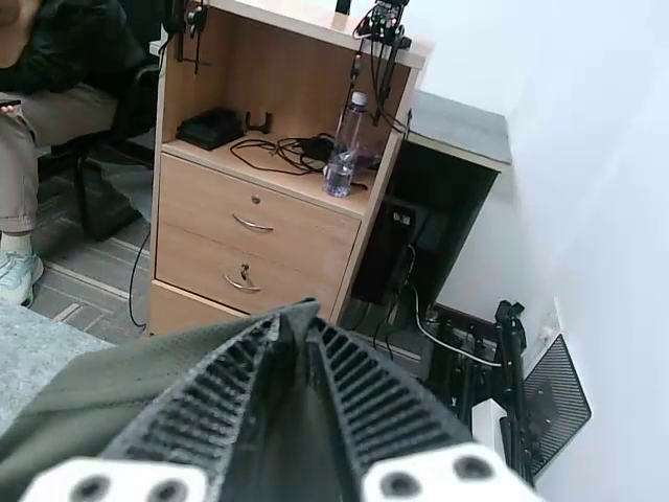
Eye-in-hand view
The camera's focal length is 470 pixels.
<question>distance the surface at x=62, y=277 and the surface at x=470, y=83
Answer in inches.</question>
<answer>50.4</answer>
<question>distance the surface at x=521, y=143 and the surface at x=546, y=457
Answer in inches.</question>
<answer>32.2</answer>
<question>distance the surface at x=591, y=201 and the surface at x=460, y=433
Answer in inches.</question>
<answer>46.0</answer>
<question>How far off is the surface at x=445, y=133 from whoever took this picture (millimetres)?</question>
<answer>1139</answer>
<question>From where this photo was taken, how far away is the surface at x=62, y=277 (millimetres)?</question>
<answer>1364</answer>
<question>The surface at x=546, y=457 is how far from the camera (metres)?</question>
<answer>0.917</answer>
